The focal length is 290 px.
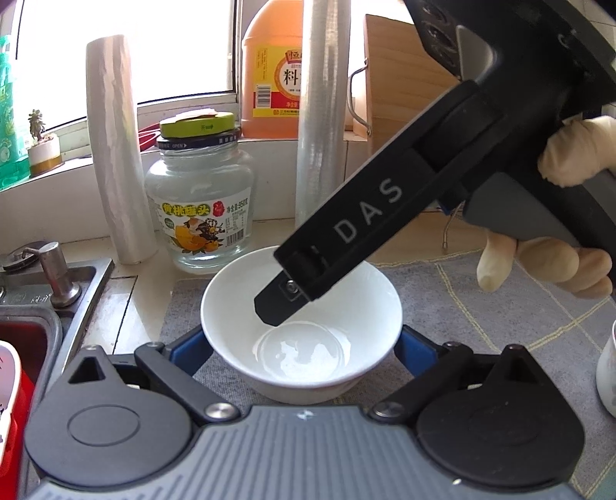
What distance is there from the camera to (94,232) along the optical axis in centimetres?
32.2

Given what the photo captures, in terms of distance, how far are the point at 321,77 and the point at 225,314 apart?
0.721 ft

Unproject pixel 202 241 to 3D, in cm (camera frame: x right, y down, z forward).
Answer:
(-9.5, -1.5, 25.4)

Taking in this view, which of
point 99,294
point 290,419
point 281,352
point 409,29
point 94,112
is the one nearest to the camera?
point 290,419

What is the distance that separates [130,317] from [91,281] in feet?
0.319

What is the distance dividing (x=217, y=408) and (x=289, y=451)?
2.2 cm

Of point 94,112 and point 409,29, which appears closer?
point 94,112

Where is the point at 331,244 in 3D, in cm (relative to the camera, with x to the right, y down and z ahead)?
(0.6, -0.4, 7.1)

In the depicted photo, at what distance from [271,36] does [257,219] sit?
241mm

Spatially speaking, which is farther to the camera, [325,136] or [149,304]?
[325,136]

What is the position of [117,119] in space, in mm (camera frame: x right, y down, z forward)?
(-181, -134, 209)

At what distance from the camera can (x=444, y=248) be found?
1.090 feet

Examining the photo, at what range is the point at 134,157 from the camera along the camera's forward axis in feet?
0.796

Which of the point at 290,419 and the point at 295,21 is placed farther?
the point at 295,21

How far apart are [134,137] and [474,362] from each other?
1.054 feet

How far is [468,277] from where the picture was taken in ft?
0.922

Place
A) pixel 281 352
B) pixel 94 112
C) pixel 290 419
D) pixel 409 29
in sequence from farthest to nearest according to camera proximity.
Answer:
pixel 409 29
pixel 94 112
pixel 281 352
pixel 290 419

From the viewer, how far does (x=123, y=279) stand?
259 millimetres

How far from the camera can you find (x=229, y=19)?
326 mm

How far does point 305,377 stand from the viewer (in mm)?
153

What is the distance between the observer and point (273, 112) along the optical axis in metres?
0.318

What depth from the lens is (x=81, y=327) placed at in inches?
7.52

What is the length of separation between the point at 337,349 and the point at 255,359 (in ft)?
0.160
